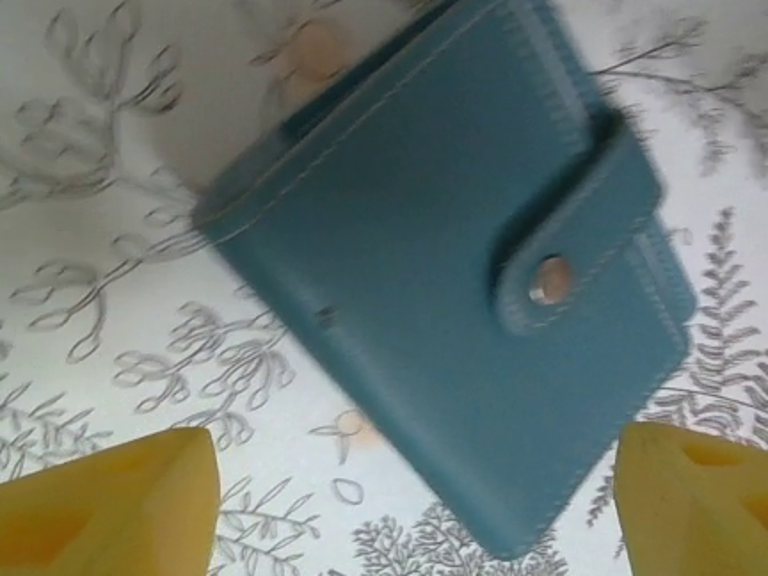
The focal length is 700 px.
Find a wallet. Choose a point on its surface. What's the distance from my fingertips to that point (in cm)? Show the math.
Where the fingertips would meet: at (417, 455), depth ≈ 9.4 cm
Wallet: at (452, 290), depth ≈ 12.7 cm
Forward = object depth - fingertip depth = 12.7 - 9.4 = 3.3 cm
Right of the fingertips ≈ 0.7 cm
Down from the fingertips ≈ -1.8 cm
Straight-line distance = sqrt(forward^2 + right^2 + down^2) = sqrt(3.3^2 + 0.7^2 + (-1.8)^2) = 3.8 cm
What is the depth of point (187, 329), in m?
0.13
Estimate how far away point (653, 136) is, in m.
0.16
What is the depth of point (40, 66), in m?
0.11
